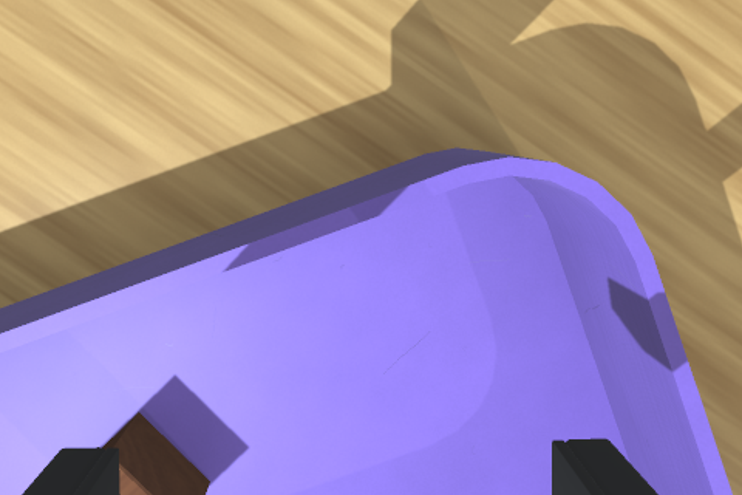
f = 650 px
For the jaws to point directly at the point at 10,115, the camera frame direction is up.
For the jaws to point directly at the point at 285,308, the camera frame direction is up.
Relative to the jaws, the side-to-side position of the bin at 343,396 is 3 millimetres to the right.
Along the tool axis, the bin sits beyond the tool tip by 85 millimetres.
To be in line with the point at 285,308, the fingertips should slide 16 millimetres to the left.
